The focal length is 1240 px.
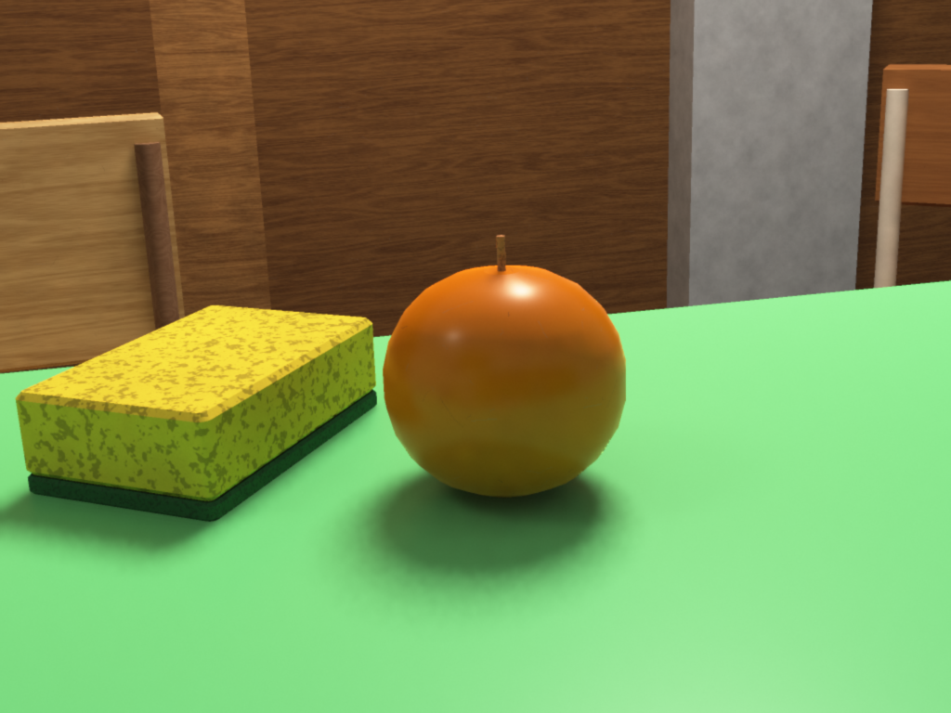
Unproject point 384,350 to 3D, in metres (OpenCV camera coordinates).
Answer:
(-0.038, -0.002, 0.514)

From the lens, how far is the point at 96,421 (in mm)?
363

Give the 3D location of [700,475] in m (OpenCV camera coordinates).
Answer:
(0.069, 0.036, 0.379)

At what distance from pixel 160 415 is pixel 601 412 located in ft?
0.411

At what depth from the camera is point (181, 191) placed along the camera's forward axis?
2103 millimetres

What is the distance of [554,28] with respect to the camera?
2.573 m

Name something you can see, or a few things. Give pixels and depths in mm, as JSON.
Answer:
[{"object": "sponge", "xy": [198, 410], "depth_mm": 352}]

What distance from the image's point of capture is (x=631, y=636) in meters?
0.290

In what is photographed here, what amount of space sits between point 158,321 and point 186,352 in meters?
1.031

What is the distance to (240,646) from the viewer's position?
29.2 cm

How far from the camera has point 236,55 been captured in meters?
2.060

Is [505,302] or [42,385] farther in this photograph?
[42,385]

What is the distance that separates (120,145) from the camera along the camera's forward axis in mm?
1346

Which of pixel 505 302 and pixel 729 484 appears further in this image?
pixel 729 484

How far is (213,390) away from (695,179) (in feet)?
7.706

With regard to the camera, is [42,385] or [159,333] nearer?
[42,385]

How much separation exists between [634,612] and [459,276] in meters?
0.112

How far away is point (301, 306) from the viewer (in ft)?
8.456
